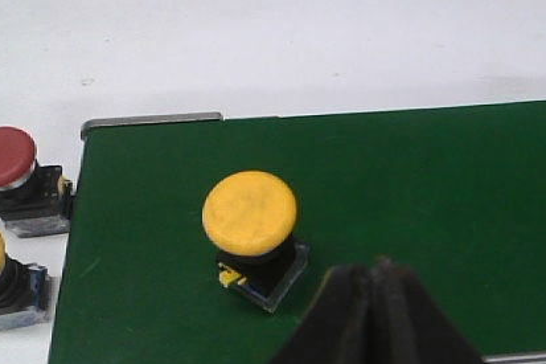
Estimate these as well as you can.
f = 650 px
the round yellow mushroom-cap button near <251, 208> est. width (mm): 41
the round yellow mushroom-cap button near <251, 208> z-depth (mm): 286
